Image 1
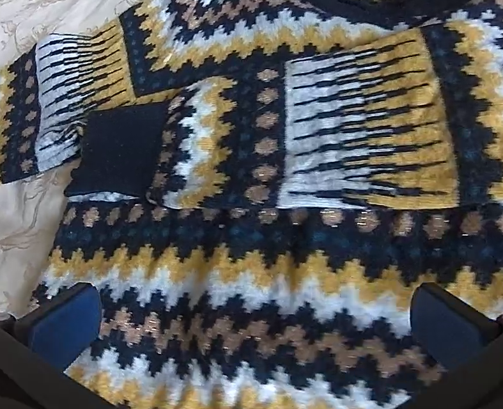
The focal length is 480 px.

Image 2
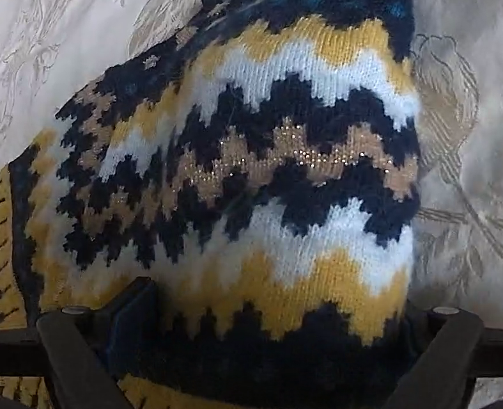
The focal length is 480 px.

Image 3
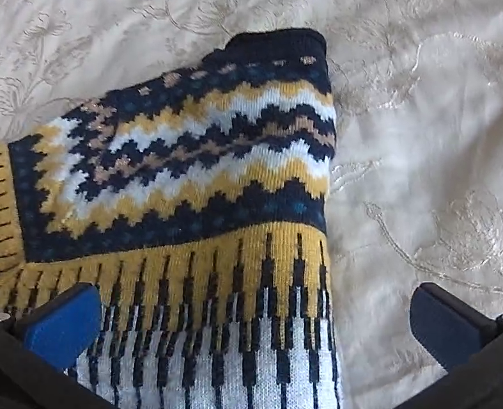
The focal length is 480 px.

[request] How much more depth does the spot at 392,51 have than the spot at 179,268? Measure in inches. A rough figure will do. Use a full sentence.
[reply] From the camera, the spot at 392,51 is more distant than the spot at 179,268 by 3 in.
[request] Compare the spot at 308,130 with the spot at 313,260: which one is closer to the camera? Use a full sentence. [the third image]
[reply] From the camera's viewpoint, the closer of the spot at 308,130 and the spot at 313,260 is the spot at 313,260.
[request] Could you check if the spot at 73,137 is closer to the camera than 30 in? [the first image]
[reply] yep
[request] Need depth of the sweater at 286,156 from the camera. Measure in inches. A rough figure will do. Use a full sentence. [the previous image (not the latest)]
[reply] Relative to the camera, the sweater at 286,156 sits at a depth of 4 in.
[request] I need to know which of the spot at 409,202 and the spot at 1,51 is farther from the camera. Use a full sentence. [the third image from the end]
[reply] Of the spot at 409,202 and the spot at 1,51, the one with the larger depth is the spot at 1,51.
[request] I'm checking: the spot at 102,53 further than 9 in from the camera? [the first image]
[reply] yep
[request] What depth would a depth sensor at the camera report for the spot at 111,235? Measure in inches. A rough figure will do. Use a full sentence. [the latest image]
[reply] Relative to the camera, the spot at 111,235 sits at a depth of 9 in.
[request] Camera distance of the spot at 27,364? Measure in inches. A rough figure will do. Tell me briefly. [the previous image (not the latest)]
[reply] The scene depth at the spot at 27,364 is 3 in.
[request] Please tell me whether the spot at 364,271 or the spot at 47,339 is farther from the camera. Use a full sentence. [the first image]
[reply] From the camera's viewpoint, the farther of the spot at 364,271 and the spot at 47,339 is the spot at 364,271.
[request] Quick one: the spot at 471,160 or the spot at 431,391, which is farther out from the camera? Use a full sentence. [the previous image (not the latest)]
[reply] Of the spot at 431,391 and the spot at 471,160, the camera is farther from the spot at 471,160.
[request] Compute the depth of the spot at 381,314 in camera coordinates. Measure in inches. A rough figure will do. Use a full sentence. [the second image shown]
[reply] The spot at 381,314 appears at a camera distance of 4 in.
